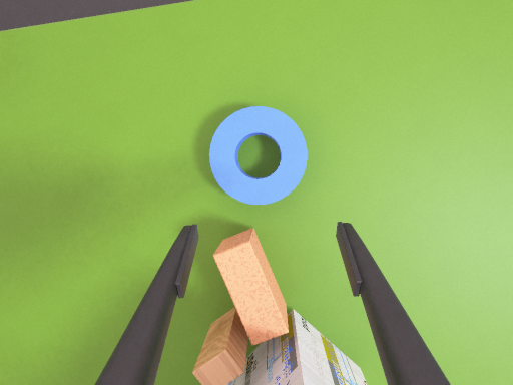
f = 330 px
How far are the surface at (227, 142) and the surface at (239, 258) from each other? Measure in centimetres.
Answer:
7.9
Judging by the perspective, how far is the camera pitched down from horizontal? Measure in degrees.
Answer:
84
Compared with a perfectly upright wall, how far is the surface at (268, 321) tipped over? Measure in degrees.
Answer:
90
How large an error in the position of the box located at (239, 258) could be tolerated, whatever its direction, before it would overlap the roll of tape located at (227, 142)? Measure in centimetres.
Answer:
2.0
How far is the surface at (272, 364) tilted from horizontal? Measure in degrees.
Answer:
90
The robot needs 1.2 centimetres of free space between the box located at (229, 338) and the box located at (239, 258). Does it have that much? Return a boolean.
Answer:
False
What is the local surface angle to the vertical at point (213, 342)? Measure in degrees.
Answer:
0
